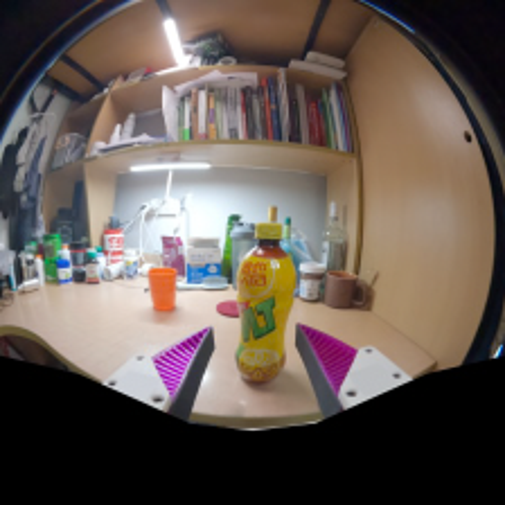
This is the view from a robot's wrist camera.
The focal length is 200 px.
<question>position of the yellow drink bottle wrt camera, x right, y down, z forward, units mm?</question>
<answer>(13, 25, 196)</answer>
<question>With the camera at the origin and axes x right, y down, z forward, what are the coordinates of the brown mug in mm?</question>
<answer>(237, 97, 489)</answer>
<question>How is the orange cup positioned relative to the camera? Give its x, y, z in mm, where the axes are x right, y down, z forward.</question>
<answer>(-210, 67, 410)</answer>
